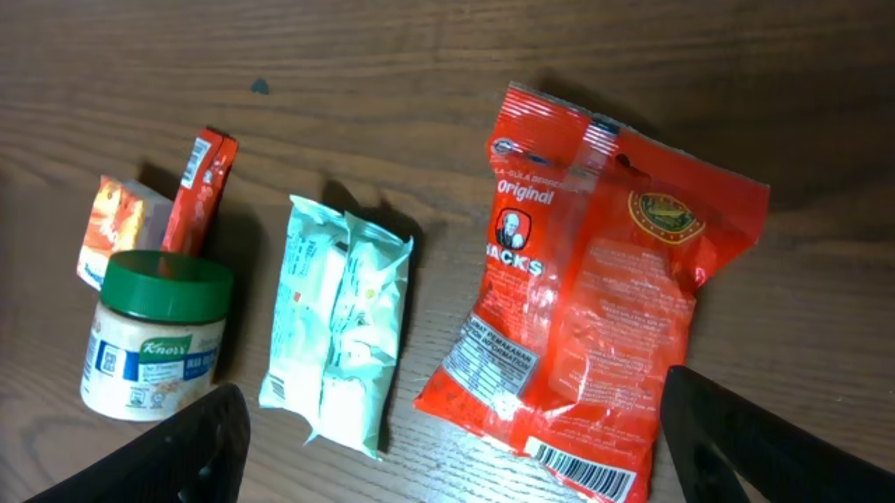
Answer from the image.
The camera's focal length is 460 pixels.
* **claw tip to the pale green packet located at 343,329 distance:** 14.8 centimetres.
* **range to the red snack bag located at 602,308 from gripper tips:** 9.5 centimetres.
* **the little jar located at 154,343 horizontal offset from tool tip:** 15.5 centimetres to the left.
* **required lateral move for the small orange packet located at 119,224:** Left.
* **the thin red stick packet located at 203,182 offset from gripper (L/R):** 15.7 centimetres to the left.
* **end effector to the thin red stick packet located at 203,182 axial:** 21.2 centimetres.
